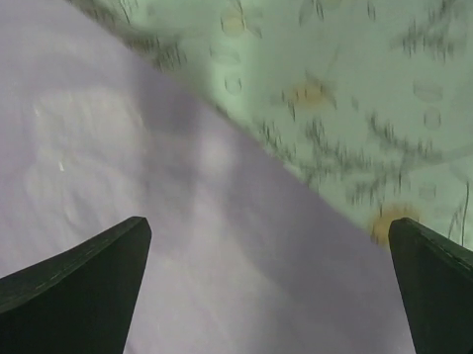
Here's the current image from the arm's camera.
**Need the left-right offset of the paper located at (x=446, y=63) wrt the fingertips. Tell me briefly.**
Estimate: 6.7 cm to the right.

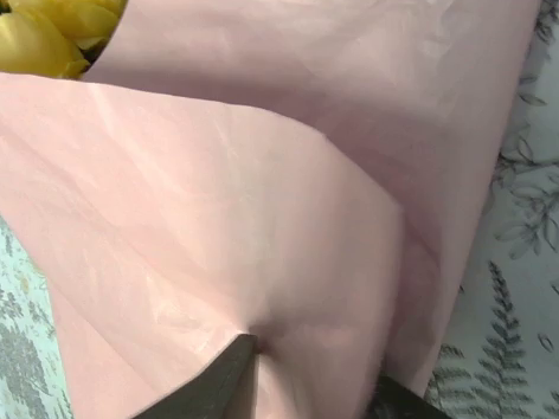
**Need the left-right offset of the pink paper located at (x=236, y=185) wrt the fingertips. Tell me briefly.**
Estimate: 1.4 cm to the left.

